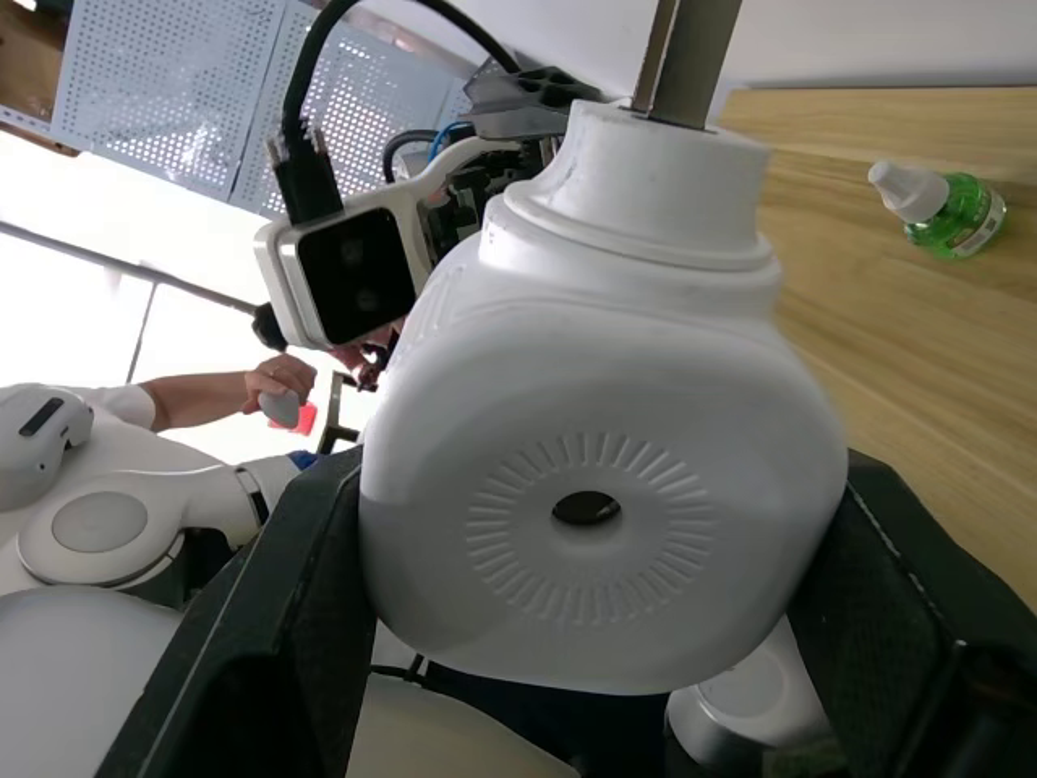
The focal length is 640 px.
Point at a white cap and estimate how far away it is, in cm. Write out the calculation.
Location: (916, 193)
Opposite edges: (875, 187), (945, 202)
Size in pixels = √((945 − 875)² + (202 − 187)²) = 72 px
Actual size ≈ 3.8 cm
Distance from the camera = focal length × actual size ÷ size in pixels = 640 × 3.8 ÷ 72 = 33.8 cm
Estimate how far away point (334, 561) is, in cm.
7.3
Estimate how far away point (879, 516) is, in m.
0.07
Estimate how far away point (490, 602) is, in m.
0.08
